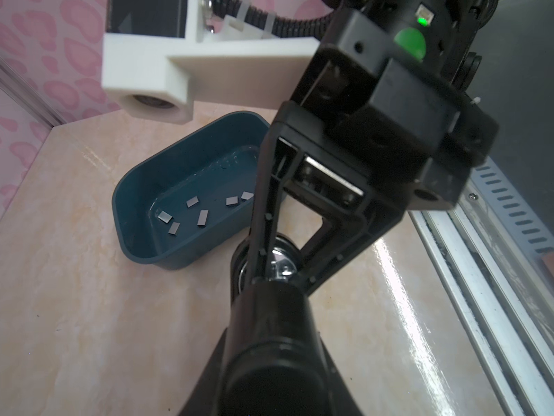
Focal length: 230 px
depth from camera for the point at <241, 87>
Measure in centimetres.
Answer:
From where the picture was taken, the point at <241, 87> is about 10.7cm away.
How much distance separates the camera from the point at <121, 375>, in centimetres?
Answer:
The point at <121, 375> has a depth from the camera of 26.8cm.
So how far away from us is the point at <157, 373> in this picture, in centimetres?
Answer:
The point at <157, 373> sits 26.4cm from the camera.
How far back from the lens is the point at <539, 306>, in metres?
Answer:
The distance between the lens and the point at <539, 306> is 0.242m.
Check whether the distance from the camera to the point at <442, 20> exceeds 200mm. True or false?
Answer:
false
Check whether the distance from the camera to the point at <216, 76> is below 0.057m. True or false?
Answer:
false
